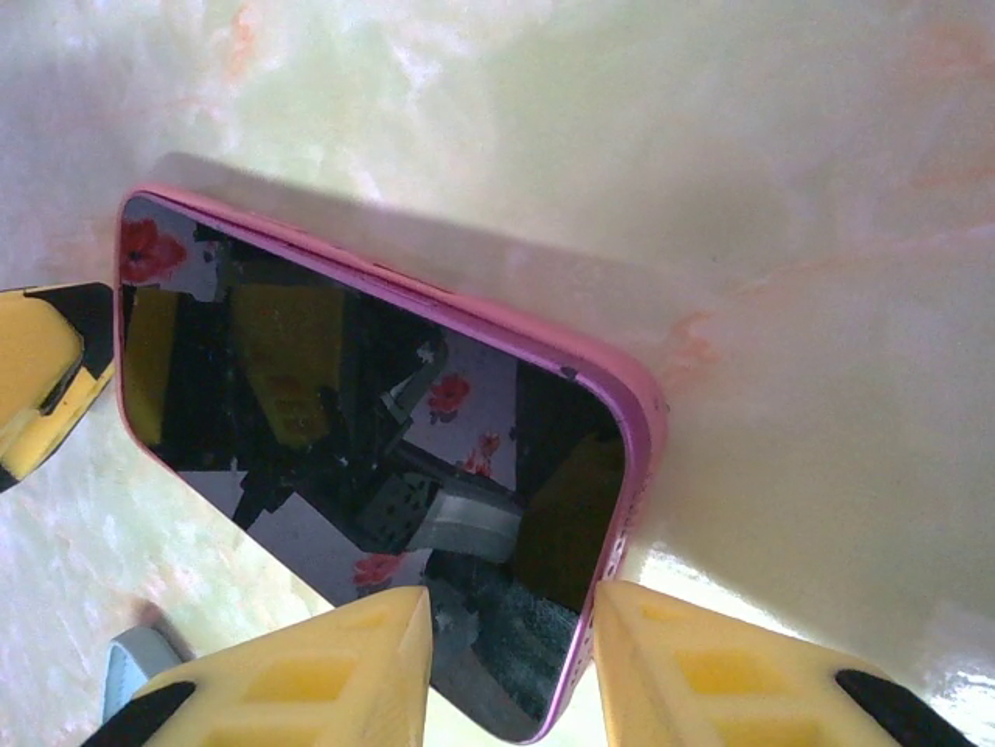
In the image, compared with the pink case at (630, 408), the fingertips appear lower.
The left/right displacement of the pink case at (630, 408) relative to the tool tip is 1.7 cm right.
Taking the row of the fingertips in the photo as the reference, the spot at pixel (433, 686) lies below it.
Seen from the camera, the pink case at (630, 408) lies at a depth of 8.7 cm.
